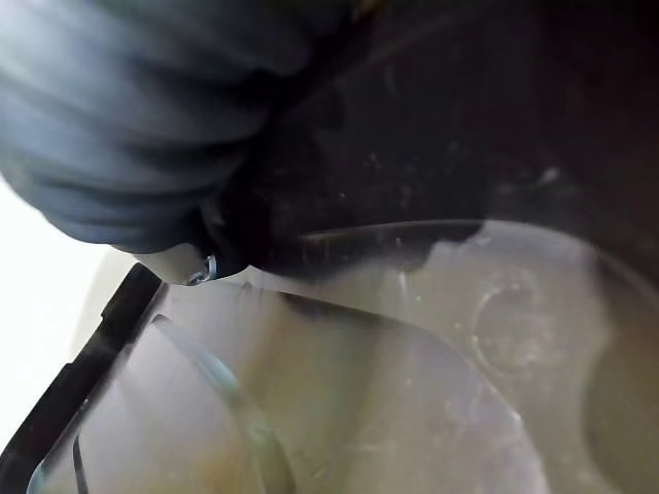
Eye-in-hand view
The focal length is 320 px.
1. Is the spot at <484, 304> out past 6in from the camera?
Nope.
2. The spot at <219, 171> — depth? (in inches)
Approximately 3in.
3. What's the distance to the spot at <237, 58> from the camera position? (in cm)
Approximately 5cm.
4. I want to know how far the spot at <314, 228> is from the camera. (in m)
Approximately 0.10m.
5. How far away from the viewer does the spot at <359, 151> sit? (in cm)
Approximately 8cm.
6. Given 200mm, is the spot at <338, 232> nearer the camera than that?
Yep.
